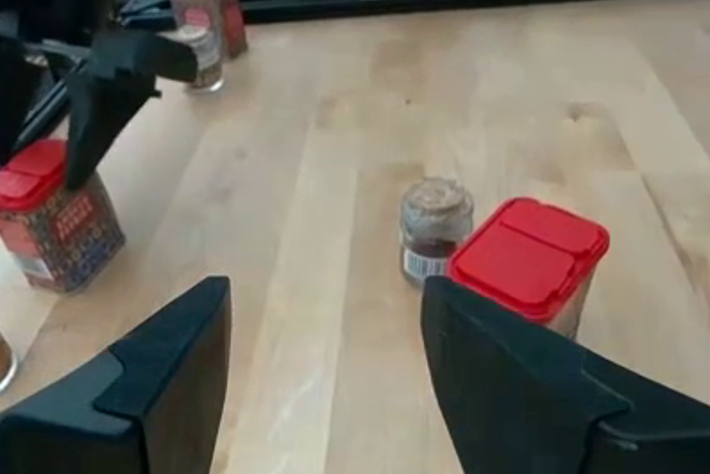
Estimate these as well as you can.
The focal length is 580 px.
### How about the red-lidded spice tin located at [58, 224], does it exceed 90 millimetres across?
no

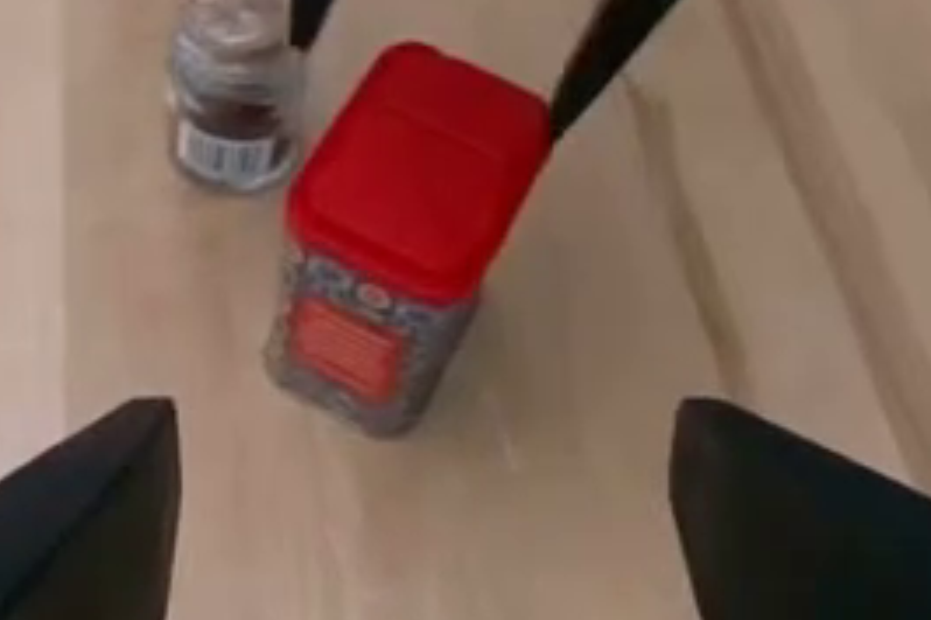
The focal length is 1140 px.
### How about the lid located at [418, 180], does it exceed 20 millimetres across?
yes

